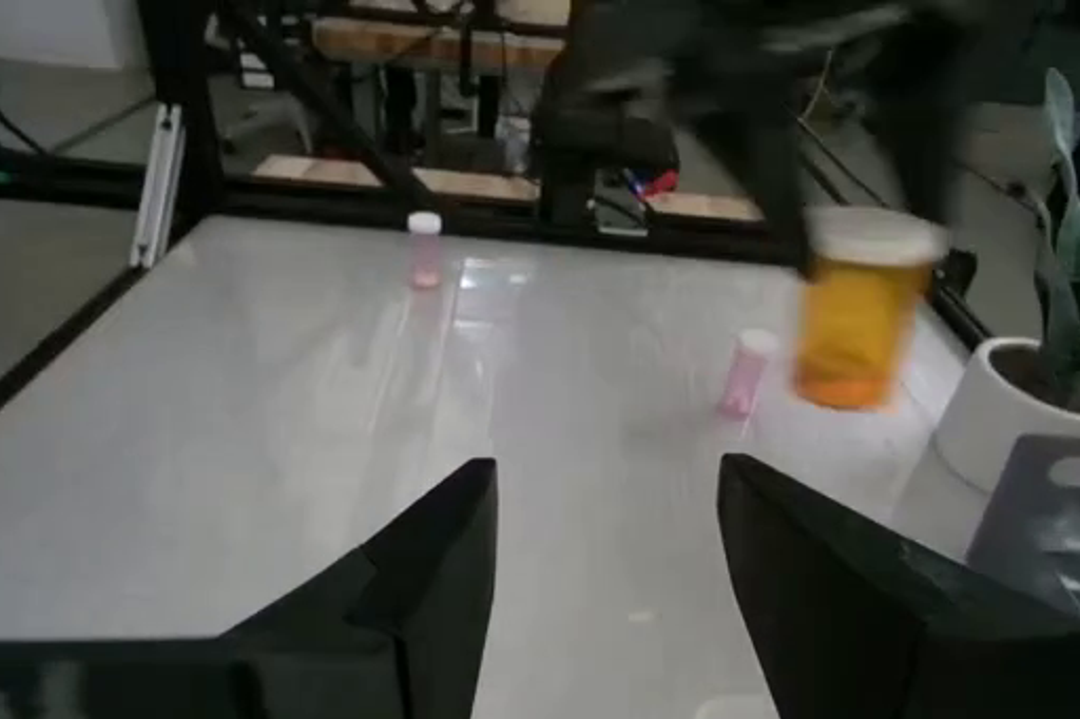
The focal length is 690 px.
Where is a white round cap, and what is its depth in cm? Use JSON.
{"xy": [859, 235], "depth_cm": 22.6}
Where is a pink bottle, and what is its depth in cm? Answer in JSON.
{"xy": [422, 222], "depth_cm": 57.5}
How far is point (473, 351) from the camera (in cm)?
52.8
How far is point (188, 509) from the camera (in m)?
0.377
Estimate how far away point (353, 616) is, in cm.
6.0
